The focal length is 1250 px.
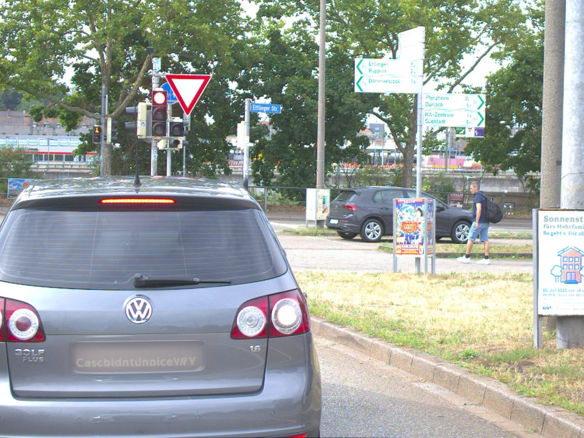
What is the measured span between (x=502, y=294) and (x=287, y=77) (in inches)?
1201

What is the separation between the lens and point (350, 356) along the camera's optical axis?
11.1 meters

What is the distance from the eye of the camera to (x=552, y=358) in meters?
9.67

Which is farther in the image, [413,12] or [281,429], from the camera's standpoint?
[413,12]

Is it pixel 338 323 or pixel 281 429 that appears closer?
pixel 281 429

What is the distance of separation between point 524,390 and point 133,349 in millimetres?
3920

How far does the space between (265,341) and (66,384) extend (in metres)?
0.88

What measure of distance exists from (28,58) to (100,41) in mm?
2992

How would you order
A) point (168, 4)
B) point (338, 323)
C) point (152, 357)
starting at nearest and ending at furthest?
point (152, 357) → point (338, 323) → point (168, 4)

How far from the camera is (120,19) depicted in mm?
41782

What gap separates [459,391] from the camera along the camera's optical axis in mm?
9120

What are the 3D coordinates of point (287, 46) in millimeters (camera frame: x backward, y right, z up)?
(-47445, -188, 6519)

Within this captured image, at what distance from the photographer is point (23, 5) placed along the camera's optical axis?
43.3 meters

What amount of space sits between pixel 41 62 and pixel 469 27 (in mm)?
15220

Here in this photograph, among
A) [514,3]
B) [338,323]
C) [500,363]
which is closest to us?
[500,363]

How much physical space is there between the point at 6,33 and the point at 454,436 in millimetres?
39084

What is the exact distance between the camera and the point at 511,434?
7.84m

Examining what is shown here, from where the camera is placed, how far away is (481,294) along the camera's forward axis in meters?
16.1

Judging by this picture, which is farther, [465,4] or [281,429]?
[465,4]

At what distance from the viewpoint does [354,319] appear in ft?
41.2

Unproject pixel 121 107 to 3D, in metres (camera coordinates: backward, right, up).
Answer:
(-45.02, -6.15, 3.97)

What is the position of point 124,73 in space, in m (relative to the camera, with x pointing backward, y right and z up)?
(-45.55, -6.11, 5.27)

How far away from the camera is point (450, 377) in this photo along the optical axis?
935 cm
